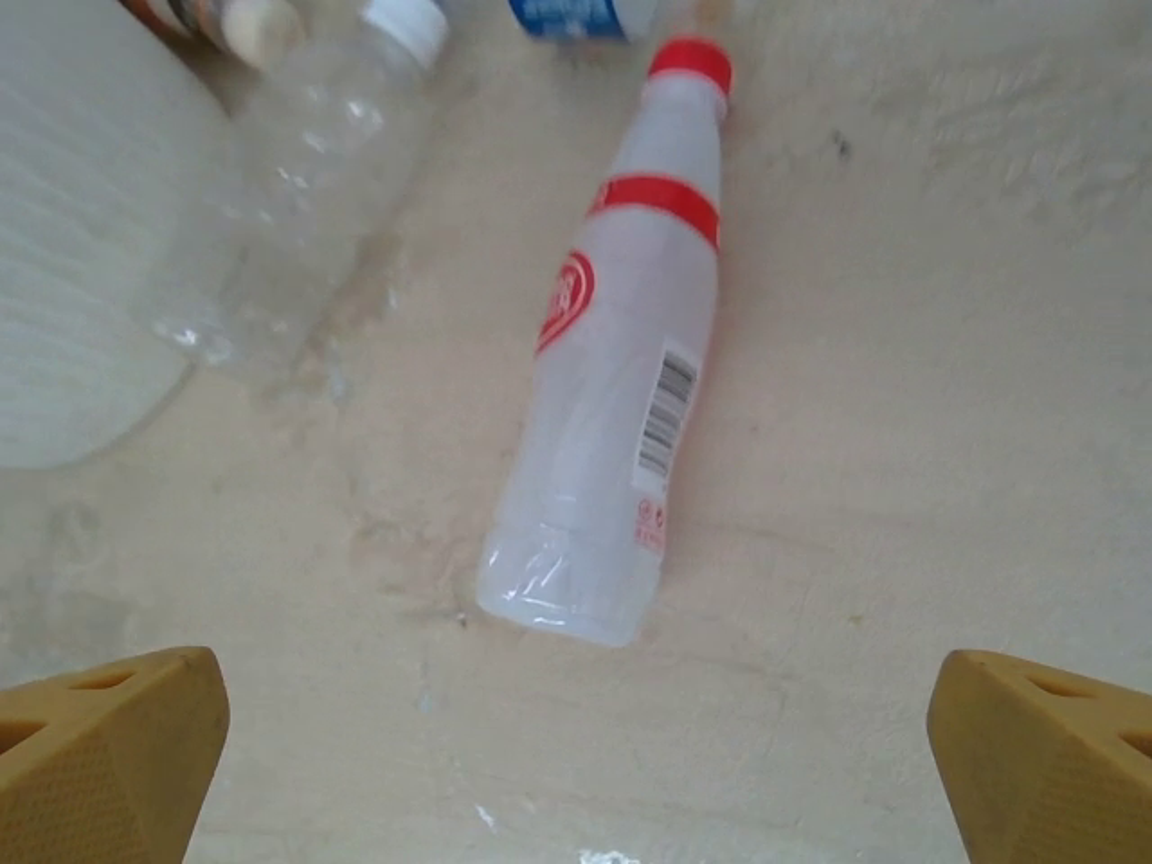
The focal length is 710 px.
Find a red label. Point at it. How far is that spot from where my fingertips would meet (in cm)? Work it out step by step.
Where the fingertips would meet: pixel (577, 683), depth ≈ 9.4 cm
Red label: pixel (573, 292), depth ≈ 22.1 cm
Forward = object depth - fingertip depth = 22.1 - 9.4 = 12.7 cm
Right of the fingertips ≈ 0.0 cm
Down from the fingertips ≈ -7.6 cm
Total distance = √(forward² + right² + down²) = √(12.7² + 0.0² + (-7.6)²) = 14.8 cm
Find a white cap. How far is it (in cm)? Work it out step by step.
Pixel: (270, 40)
Edges: (224, 35), (305, 35)
Size in the image = 305 - 224 = 81 px
True size ≈ 3.4 cm
Distance from the camera = focal length · true size / size in the image = 710 · 3.4 / 81 = 29.8 cm
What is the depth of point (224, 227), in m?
0.255
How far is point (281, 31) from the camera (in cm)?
31.5
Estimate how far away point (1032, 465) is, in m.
0.217
